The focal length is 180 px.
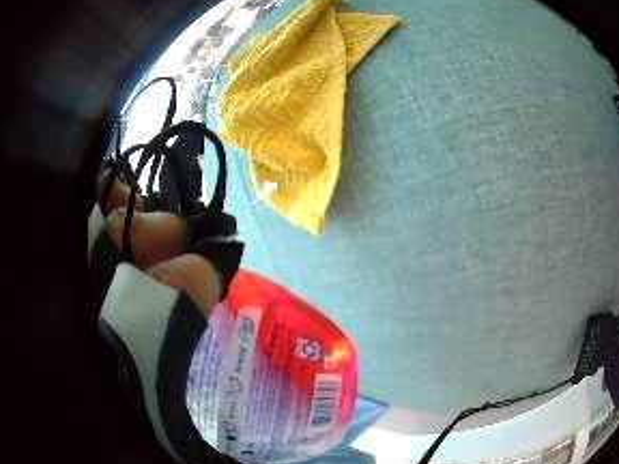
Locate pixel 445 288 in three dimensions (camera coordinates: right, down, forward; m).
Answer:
(0.098, 0.044, 0.098)

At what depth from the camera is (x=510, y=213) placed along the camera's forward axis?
55 millimetres

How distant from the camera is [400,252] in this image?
0.116 metres

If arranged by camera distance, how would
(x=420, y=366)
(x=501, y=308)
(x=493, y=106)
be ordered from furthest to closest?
(x=420, y=366), (x=501, y=308), (x=493, y=106)

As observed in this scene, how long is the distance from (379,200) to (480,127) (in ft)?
0.286

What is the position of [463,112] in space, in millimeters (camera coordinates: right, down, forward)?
(84, -77, 60)

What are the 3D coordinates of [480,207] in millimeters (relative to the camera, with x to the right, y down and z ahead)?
(101, -17, 70)

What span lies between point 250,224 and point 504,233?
272 mm

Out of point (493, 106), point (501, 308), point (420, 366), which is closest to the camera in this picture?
point (493, 106)

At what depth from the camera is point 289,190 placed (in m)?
0.151

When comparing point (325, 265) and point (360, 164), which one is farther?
point (325, 265)

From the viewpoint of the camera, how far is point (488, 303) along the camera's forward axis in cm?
7.4

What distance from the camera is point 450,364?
0.343 feet

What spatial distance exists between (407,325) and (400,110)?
17.8 centimetres

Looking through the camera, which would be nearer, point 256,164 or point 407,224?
point 407,224

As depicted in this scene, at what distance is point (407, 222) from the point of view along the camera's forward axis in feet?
0.349

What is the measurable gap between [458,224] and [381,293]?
0.285 feet

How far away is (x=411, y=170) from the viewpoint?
95 mm

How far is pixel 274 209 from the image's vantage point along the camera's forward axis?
0.644 feet

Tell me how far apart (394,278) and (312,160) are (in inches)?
4.42

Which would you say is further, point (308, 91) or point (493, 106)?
point (308, 91)

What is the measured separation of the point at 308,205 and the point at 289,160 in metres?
0.039

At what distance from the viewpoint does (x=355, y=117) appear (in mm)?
110
